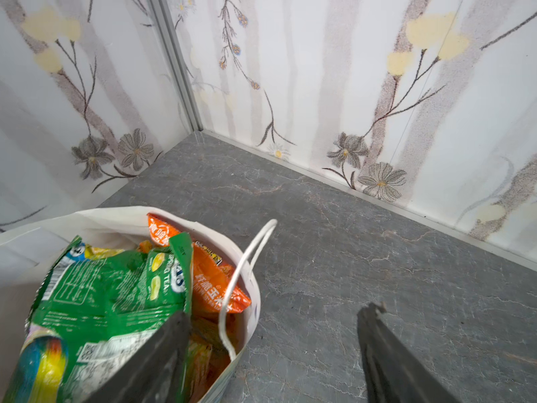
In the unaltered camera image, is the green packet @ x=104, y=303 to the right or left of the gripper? left
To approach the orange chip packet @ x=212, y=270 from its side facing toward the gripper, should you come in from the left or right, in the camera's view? right
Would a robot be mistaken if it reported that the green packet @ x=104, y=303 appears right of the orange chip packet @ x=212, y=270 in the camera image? yes
